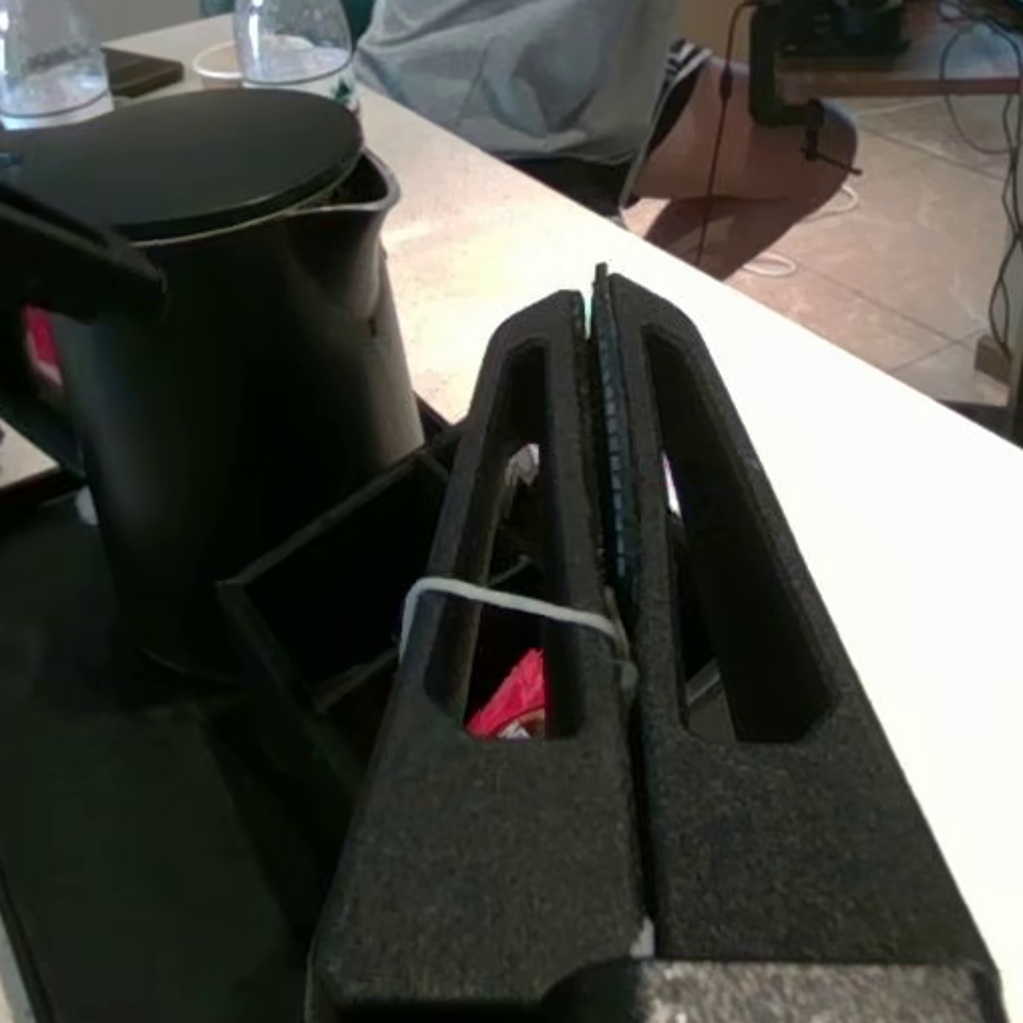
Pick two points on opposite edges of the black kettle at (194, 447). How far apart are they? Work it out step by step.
Real span ≈ 21.0 cm
Edge pixels: (162, 99), (216, 671)
Span in pixels = √((216 − 162)² + (671 − 99)²) = 575 px
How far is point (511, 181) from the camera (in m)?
0.861
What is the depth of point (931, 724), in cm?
43.3
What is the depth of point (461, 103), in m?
1.266
